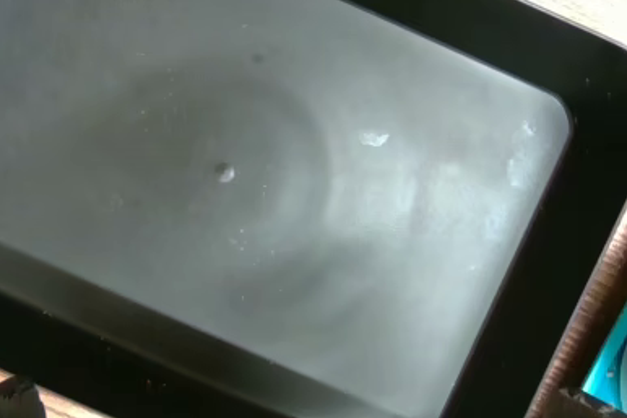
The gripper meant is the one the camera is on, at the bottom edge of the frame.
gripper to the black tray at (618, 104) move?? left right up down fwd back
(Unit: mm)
right 118 millimetres; up 26 millimetres; forward 119 millimetres
